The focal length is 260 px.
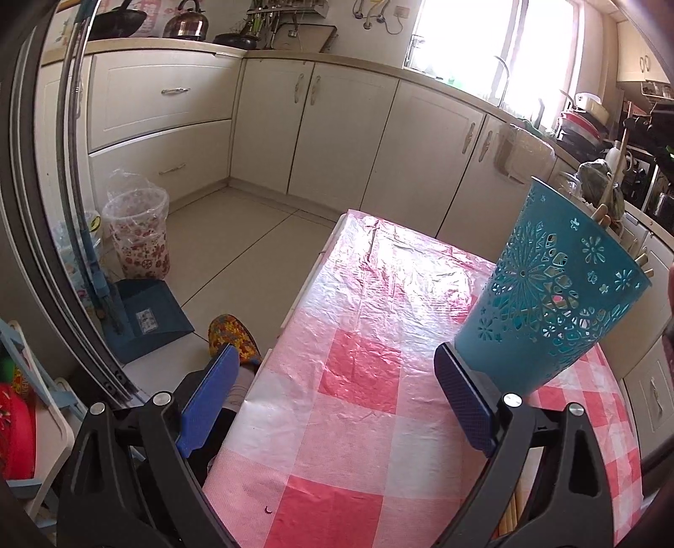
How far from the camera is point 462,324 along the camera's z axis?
24.2 centimetres

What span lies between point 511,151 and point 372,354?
0.975 m

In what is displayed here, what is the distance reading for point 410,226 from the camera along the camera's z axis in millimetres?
1152

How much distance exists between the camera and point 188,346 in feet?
1.936

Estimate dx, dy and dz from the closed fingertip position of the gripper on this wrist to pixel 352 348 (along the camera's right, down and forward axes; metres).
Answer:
(0.013, 0.021, 0.057)

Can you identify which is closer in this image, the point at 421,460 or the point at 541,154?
the point at 421,460

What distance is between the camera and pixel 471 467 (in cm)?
12.4

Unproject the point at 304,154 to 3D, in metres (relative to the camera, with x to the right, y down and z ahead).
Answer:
(-0.143, -0.550, 1.113)

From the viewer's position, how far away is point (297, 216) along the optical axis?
1.254 meters

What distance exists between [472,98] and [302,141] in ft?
2.549

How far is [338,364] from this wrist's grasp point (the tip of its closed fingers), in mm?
51

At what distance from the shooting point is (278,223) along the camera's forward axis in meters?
1.168

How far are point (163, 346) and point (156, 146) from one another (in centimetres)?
74.6

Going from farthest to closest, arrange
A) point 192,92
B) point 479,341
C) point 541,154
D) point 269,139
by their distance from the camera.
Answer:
point 269,139
point 192,92
point 541,154
point 479,341

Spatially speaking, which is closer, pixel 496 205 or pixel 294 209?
pixel 496 205

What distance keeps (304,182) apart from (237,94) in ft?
1.963

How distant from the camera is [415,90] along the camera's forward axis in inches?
32.04

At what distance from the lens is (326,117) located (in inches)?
38.78

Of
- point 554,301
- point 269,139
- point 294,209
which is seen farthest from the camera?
point 294,209

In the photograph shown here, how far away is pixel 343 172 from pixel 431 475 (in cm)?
114.8

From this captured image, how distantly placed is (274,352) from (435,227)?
1.099 m

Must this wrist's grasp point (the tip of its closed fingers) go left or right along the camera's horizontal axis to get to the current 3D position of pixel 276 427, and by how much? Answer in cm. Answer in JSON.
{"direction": "left", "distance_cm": 3.3}

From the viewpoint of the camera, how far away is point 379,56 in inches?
44.94

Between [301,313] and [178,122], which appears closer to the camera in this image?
[301,313]

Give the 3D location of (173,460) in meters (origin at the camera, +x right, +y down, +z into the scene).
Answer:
(-0.039, 0.046, 0.041)

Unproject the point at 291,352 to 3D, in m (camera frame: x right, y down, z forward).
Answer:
(-0.029, 0.053, 0.168)

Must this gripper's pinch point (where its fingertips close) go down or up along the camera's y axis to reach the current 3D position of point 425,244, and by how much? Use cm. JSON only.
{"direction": "up", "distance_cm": 7.6}
